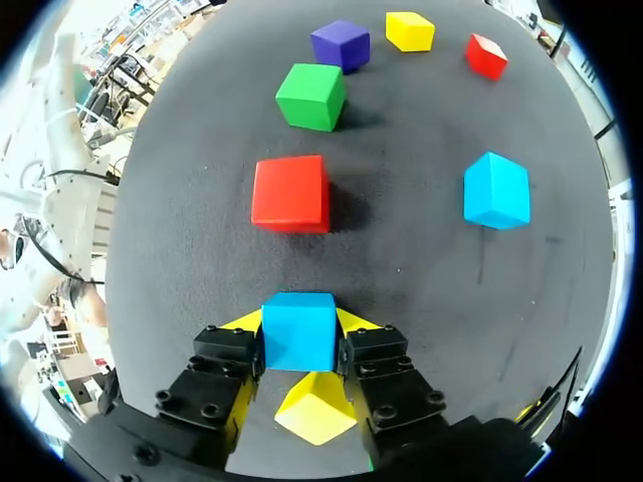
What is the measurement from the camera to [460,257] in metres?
0.094

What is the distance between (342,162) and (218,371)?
0.115 metres

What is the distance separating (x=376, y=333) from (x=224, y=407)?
56 millimetres

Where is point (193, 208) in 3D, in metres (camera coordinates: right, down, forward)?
(-0.080, -0.018, 0.133)

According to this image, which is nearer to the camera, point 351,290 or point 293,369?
point 293,369

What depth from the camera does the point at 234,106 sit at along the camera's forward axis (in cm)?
13.7

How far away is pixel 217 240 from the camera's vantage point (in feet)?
0.411

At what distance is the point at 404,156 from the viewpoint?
0.106m

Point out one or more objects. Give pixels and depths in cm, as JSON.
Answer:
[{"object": "light-blue plastic cube", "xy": [298, 346], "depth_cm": 7.8}]

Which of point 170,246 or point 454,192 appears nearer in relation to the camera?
point 454,192

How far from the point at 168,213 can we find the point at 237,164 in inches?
2.73

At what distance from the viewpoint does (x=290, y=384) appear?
0.343 ft

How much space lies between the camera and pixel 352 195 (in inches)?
4.35

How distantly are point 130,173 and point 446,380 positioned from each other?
1.069ft

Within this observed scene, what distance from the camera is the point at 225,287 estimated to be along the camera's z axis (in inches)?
4.74

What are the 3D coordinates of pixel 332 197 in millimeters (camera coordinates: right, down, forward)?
(13, -20, 113)

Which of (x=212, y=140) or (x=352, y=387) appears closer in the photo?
(x=352, y=387)

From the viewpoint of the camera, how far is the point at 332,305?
8.2 cm
